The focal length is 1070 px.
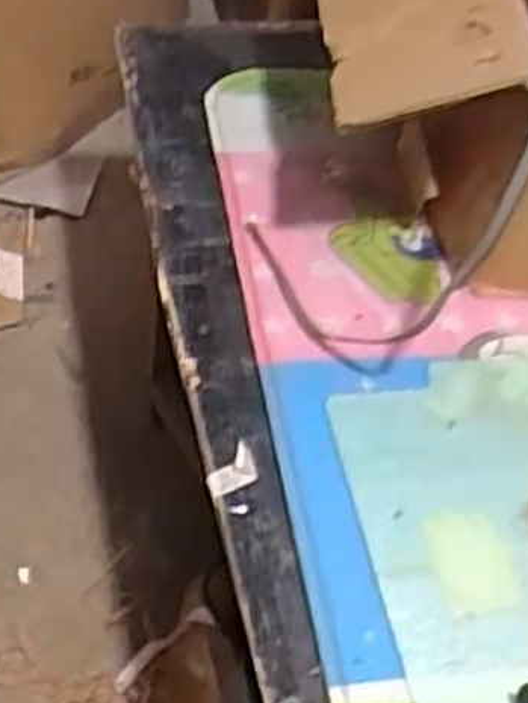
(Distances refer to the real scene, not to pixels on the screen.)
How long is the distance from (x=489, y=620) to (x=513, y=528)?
6.0 centimetres

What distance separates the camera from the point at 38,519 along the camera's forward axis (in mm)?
899

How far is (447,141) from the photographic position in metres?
0.73

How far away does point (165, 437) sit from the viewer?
916 millimetres

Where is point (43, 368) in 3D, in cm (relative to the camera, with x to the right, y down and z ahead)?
(-20.9, 1.5, 100.9)

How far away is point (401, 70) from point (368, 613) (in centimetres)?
32.0

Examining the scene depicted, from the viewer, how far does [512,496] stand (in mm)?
630

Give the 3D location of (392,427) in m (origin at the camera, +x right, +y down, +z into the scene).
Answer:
(0.076, 0.044, 0.652)

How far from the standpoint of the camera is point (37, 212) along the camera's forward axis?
45.48 inches

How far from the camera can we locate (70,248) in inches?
44.73

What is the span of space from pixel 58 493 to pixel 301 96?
391 millimetres

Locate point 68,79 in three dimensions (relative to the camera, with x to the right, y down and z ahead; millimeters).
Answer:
(-205, -286, 1097)

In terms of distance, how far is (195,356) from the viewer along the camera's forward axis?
684mm

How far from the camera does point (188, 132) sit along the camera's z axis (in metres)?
0.84

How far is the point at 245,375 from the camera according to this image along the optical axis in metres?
0.67

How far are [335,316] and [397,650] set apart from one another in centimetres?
22.7

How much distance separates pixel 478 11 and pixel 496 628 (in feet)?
1.19

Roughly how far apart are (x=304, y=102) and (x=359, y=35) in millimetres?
178
